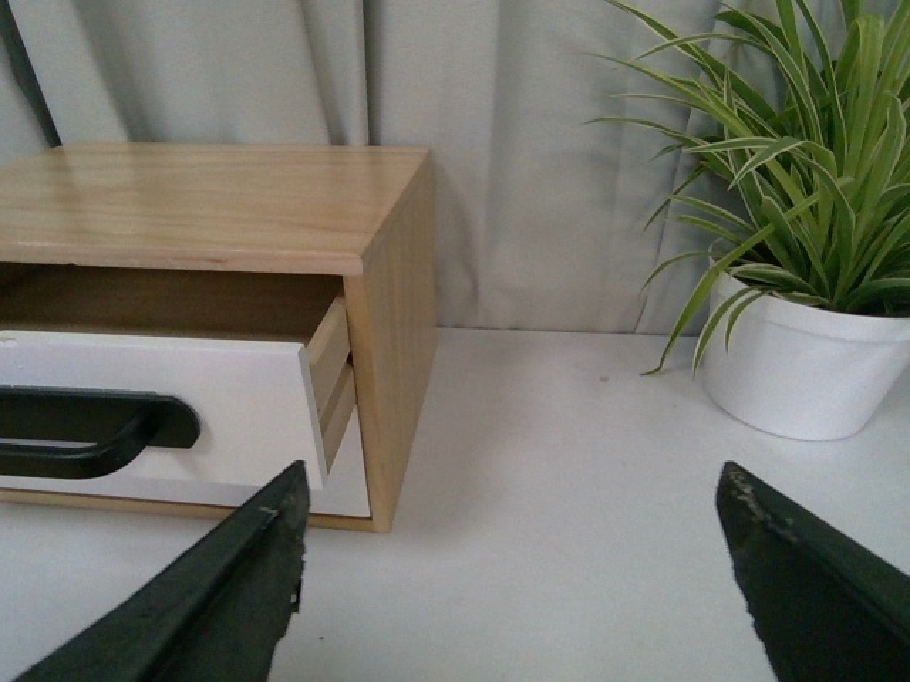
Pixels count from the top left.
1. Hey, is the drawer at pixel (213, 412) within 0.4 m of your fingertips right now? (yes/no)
yes
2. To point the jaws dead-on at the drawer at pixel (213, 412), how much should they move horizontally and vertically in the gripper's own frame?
0.116 m left; 0.081 m down
